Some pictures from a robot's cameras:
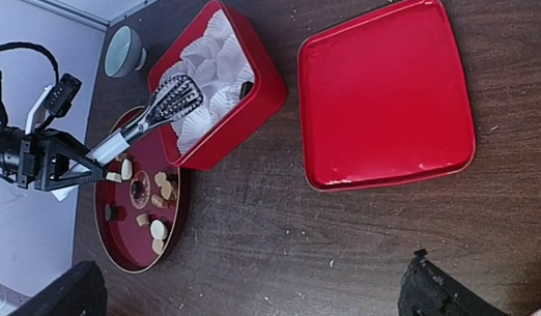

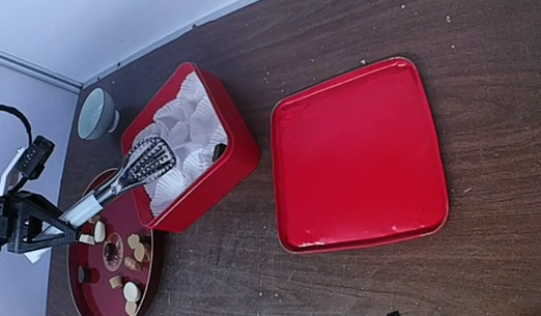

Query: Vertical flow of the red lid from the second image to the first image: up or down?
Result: Up
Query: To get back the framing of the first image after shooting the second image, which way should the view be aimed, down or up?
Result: Down
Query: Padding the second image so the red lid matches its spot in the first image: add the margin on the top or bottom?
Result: Bottom
